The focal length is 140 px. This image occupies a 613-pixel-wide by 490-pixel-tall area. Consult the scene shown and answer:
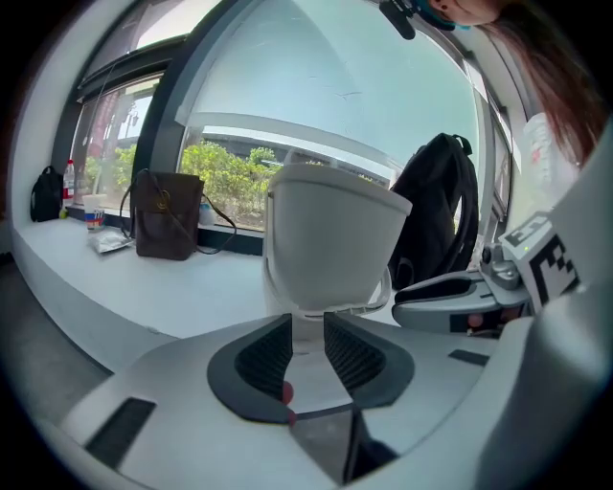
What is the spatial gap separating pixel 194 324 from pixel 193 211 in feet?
0.81

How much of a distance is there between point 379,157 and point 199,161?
0.62m

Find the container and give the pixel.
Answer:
(329, 238)

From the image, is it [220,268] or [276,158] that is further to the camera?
[276,158]

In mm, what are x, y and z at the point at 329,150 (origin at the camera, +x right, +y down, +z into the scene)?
(69, -306, 429)

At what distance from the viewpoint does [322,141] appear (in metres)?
0.40

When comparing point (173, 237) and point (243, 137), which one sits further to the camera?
point (243, 137)

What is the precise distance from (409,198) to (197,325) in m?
0.50

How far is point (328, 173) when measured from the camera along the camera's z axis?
0.359ft

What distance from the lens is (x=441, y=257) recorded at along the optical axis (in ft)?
1.16

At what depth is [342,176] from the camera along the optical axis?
0.11 meters

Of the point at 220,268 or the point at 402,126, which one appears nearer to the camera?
the point at 220,268

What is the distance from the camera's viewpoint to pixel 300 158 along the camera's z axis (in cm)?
43.7

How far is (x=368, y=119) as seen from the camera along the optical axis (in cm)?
40.1

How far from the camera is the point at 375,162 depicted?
45.5 centimetres

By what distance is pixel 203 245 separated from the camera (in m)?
0.36

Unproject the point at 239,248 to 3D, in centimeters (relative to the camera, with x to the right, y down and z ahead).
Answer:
(-19.0, 1.5, 38.1)

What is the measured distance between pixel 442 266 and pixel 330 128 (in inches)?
22.09
